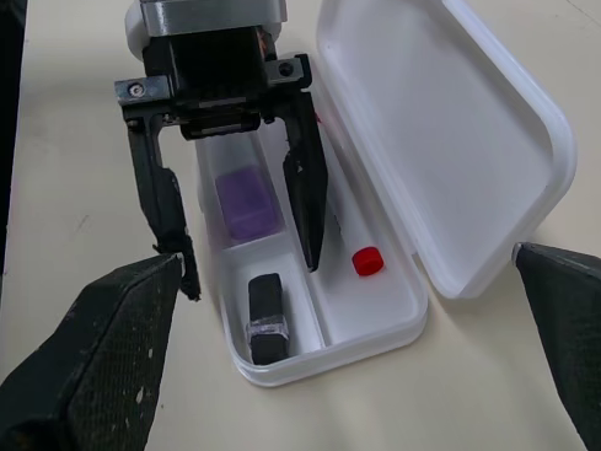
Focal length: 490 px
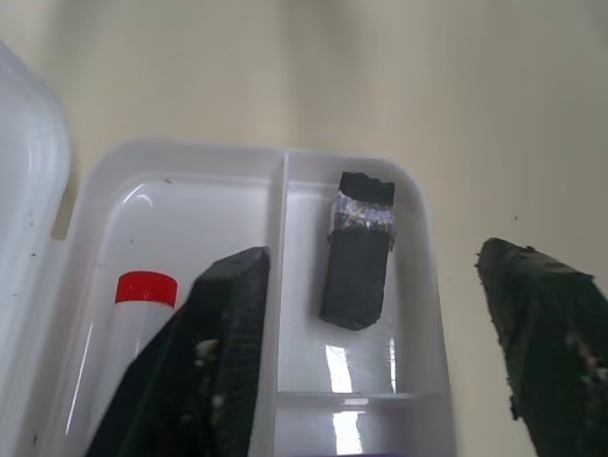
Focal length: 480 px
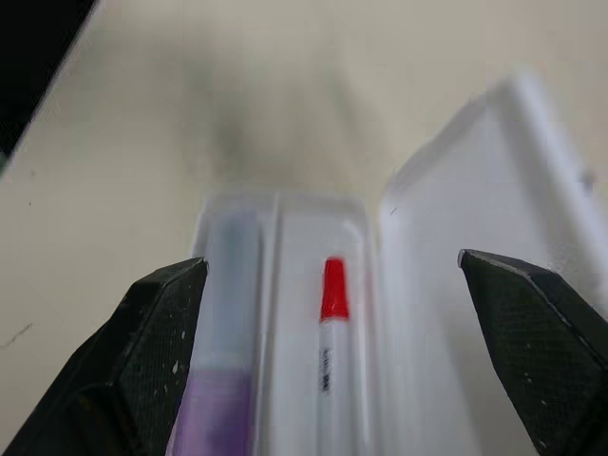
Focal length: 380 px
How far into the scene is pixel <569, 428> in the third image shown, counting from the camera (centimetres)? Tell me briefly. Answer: The camera is 6.4 cm from pixel <569, 428> in the third image shown.
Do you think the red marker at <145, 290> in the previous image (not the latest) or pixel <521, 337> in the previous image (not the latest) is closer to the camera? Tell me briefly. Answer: Pixel <521, 337> in the previous image (not the latest) is closer.
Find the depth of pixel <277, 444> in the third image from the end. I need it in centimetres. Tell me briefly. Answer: Close to 19.3 cm.
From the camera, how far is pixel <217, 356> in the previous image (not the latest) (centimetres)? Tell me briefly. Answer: About 6.9 cm from the camera.
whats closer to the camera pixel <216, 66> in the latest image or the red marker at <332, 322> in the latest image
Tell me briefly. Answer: Should be the red marker at <332, 322> in the latest image.
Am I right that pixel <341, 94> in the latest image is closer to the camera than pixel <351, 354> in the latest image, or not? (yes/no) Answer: no
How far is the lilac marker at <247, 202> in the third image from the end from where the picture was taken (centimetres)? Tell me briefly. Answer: About 24.5 cm from the camera.
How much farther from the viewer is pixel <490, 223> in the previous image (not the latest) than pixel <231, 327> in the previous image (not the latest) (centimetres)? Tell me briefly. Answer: Roughly 6.6 cm farther from the camera.
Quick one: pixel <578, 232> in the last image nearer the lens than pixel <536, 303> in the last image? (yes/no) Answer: no
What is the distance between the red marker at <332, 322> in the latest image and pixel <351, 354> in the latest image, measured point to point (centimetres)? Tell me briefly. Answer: Approximately 1.6 cm.
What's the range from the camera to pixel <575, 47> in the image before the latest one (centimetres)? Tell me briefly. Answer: 18.3 cm or so.
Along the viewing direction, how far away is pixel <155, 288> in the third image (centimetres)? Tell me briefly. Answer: It's about 7.5 cm away.
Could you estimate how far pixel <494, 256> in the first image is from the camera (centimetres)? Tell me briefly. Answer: Somewhere near 18.2 cm.
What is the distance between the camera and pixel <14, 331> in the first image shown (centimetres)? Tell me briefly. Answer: Roughly 23.5 cm.
